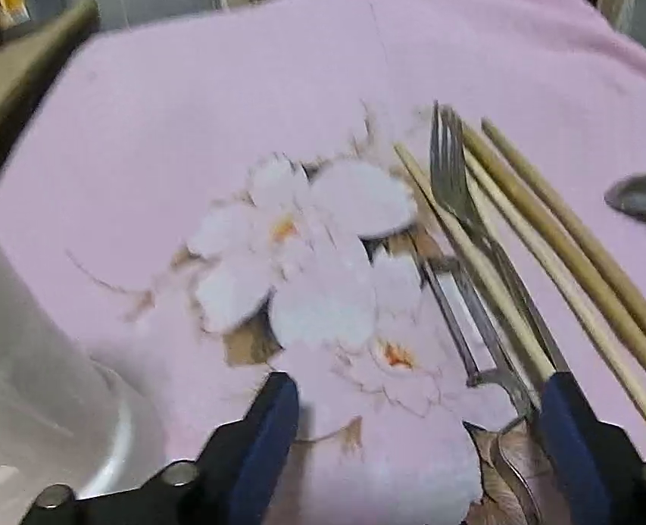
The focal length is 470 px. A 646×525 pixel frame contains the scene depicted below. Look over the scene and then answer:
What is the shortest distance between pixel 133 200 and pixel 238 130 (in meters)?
0.069

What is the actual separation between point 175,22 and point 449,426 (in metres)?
0.401

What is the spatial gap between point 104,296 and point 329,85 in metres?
0.176

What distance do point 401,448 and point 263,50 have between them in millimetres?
283

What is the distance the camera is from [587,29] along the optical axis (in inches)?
11.12

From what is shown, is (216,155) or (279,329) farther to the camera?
(216,155)

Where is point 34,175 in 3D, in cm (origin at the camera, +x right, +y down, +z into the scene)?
(-18.8, -5.4, 25.3)

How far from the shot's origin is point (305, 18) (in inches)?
13.37

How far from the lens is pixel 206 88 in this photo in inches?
11.22

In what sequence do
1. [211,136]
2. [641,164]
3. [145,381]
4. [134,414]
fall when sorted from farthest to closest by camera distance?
[211,136], [641,164], [145,381], [134,414]

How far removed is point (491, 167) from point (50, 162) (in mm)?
264

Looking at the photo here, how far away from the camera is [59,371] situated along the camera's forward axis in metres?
0.102

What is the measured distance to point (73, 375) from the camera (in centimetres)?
10.9

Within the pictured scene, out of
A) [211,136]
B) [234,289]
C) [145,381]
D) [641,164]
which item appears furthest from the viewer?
[211,136]

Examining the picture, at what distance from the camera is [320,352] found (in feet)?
0.505

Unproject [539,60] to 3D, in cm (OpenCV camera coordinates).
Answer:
(14.4, -14.2, 27.5)

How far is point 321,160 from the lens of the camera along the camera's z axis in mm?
222

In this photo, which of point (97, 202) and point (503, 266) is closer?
point (503, 266)

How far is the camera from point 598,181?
0.195 m

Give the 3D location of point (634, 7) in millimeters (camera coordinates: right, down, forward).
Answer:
(587, -517, 665)

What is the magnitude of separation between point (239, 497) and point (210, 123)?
0.223m

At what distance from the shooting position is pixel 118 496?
0.247 ft

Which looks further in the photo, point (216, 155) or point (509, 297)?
point (216, 155)
